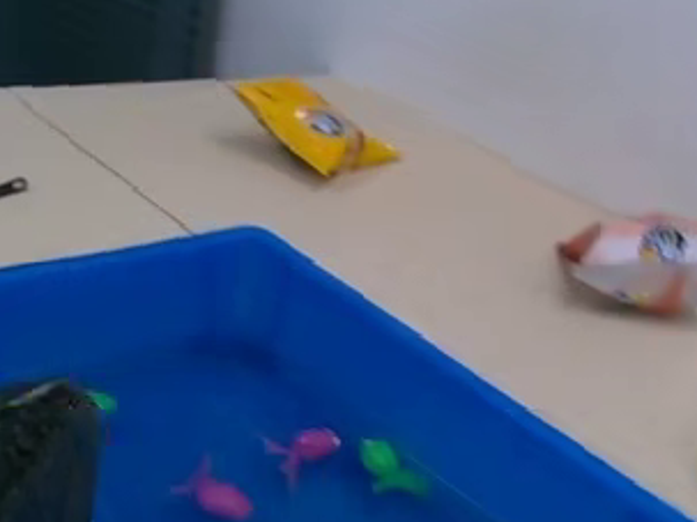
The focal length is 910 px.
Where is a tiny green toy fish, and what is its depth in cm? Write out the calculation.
Pixel: (380, 463)
Endpoints: (359, 446), (409, 493)
Size in the image = sqrt((409 - 359)**2 + (493 - 446)**2) = 69 px
Real size ~ 3.1 cm
Distance = focal length * real size / size in the image = 910 * 3.1 / 69 = 40.9 cm
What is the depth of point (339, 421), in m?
0.43
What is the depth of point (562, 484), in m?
0.36
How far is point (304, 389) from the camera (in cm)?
45.2
